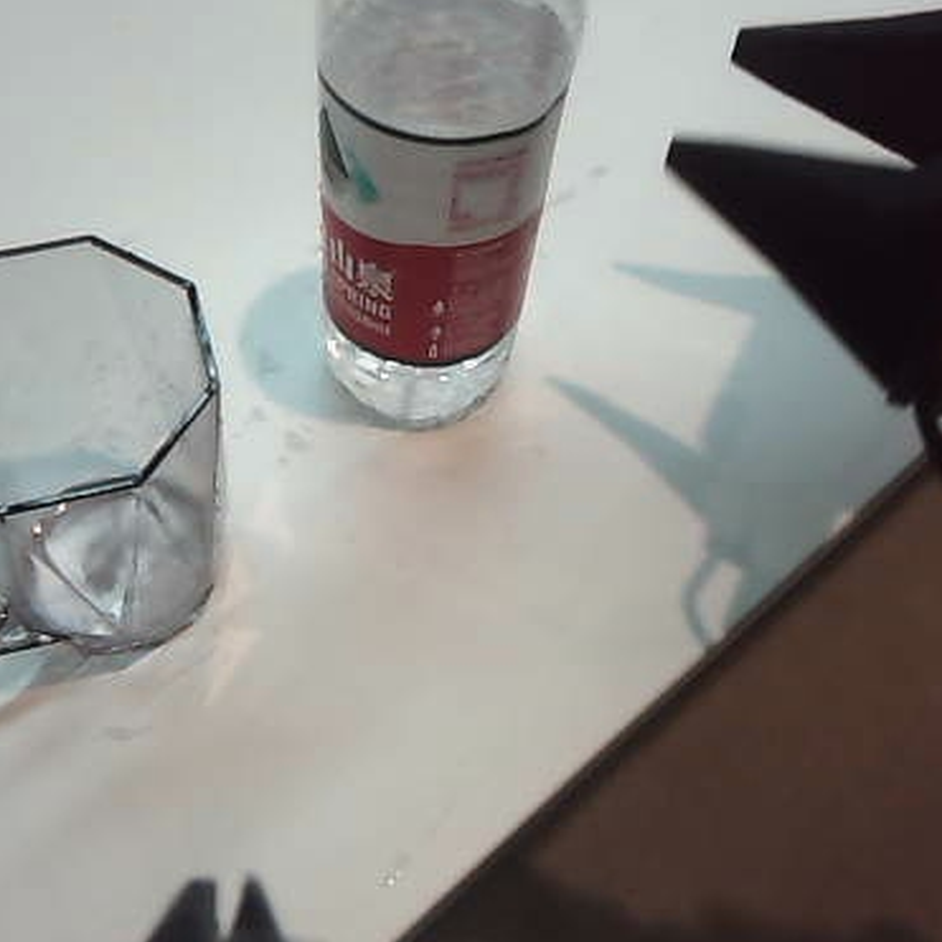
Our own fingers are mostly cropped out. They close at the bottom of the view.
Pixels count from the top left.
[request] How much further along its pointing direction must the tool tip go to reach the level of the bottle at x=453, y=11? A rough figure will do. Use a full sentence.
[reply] Measured along the approach axis, the fingertips are short of the bottle at x=453, y=11 by 22 centimetres.
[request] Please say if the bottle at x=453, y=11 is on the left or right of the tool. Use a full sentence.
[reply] Compared with the jaws, the bottle at x=453, y=11 is off to the right.
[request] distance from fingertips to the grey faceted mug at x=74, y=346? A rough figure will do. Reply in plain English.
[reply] Straight-line range from the fingertips to the grey faceted mug at x=74, y=346: 25 centimetres.
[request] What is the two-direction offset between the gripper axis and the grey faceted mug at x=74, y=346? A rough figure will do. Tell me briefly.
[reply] Shift 7 centimetres left and 5 centimetres down.
